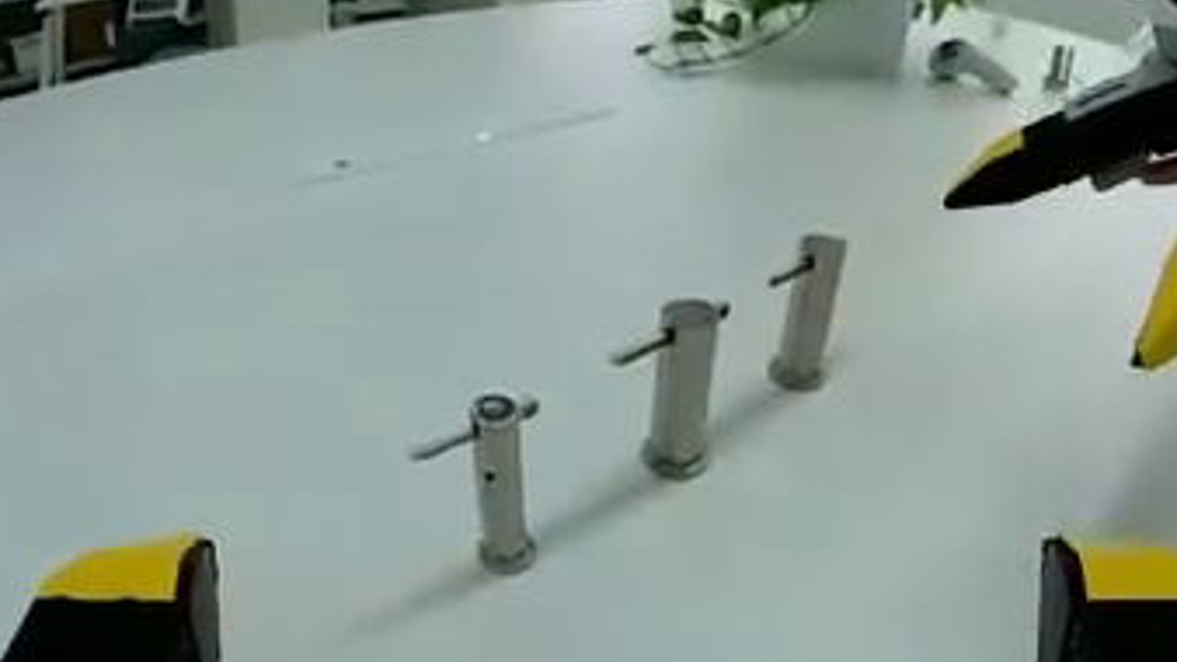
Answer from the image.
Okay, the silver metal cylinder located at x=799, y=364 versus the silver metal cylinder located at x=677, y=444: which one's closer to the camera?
The silver metal cylinder located at x=677, y=444

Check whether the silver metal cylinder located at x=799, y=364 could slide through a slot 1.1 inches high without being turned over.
No

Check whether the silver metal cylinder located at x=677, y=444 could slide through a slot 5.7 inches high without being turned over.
Yes

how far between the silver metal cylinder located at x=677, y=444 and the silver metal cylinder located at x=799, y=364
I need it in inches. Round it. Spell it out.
Three inches

